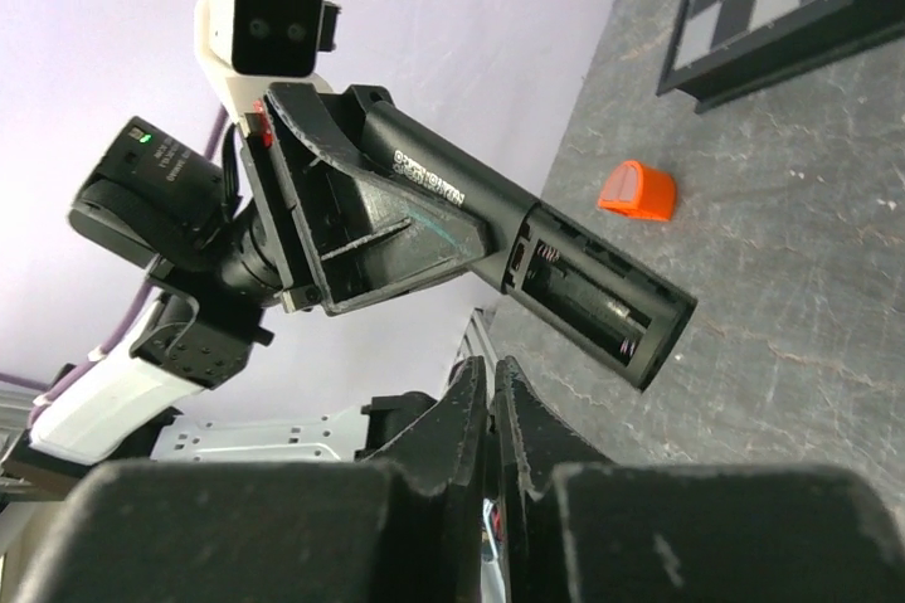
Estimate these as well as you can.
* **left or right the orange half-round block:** Right.
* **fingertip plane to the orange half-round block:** 23.4 centimeters.
